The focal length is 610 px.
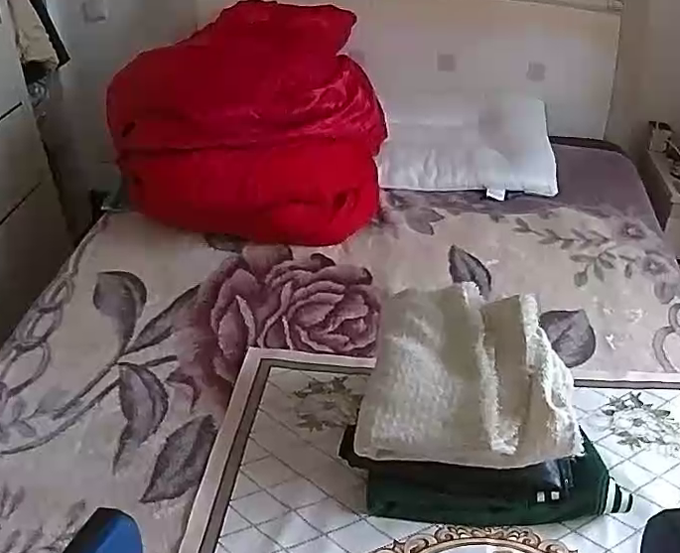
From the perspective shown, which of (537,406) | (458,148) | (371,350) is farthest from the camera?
(458,148)

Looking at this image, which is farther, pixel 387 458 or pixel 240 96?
pixel 240 96

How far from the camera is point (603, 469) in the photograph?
2.564 ft

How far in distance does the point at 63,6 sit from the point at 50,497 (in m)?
1.68

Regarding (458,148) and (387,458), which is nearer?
(387,458)

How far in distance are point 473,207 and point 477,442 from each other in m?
0.85

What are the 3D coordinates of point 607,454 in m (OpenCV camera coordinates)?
(0.418, 0.275, 0.857)

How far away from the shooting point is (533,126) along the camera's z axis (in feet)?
5.25

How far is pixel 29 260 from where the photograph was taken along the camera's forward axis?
1.92 metres

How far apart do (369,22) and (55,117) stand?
1221 millimetres

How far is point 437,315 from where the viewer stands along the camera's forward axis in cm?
85.2

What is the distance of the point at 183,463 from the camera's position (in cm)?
89.4

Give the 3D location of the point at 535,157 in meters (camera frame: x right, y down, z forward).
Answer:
(0.508, -0.320, 1.519)

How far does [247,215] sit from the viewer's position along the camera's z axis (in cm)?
126.8

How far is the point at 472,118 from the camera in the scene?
1.65 metres

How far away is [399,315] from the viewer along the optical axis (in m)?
0.87

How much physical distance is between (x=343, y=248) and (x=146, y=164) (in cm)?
47.7

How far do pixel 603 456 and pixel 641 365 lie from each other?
244 millimetres

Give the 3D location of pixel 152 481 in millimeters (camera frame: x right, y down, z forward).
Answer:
(-293, 308, 866)

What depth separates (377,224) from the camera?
1.39 metres

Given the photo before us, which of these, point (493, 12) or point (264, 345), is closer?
point (264, 345)

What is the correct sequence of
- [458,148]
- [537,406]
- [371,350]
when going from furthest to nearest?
[458,148]
[371,350]
[537,406]

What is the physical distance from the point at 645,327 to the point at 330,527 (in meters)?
0.73
